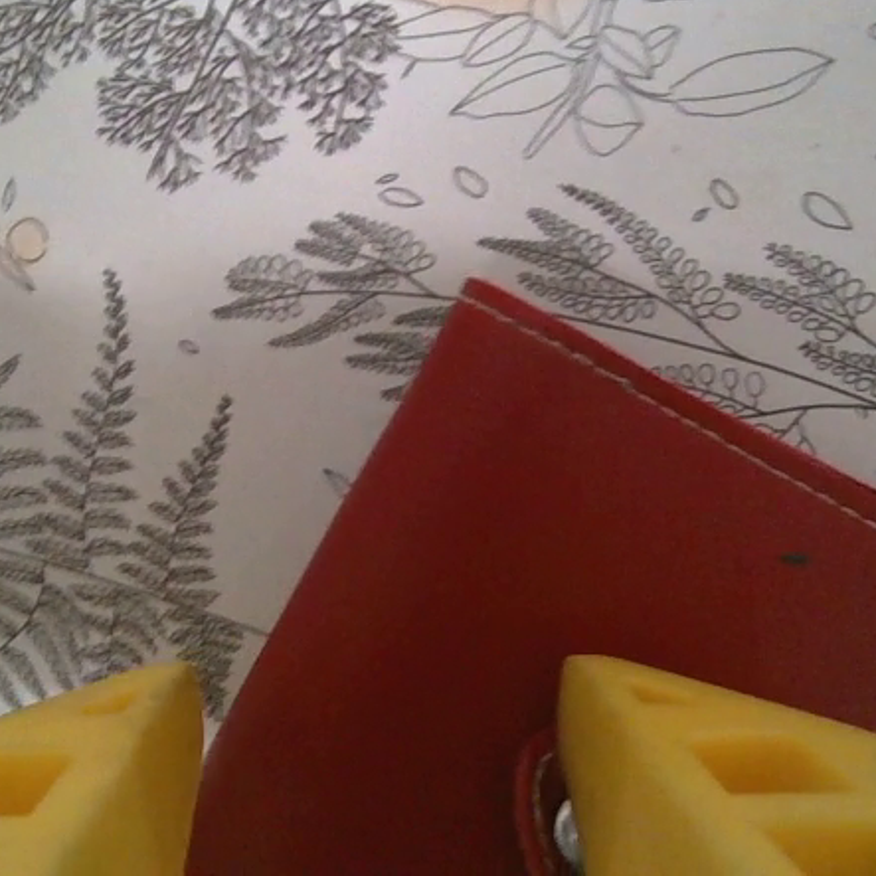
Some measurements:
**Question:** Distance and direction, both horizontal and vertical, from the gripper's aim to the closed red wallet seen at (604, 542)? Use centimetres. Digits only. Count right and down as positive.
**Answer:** (+2.6, -1.9)

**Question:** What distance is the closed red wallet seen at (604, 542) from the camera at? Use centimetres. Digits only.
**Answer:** 8.9

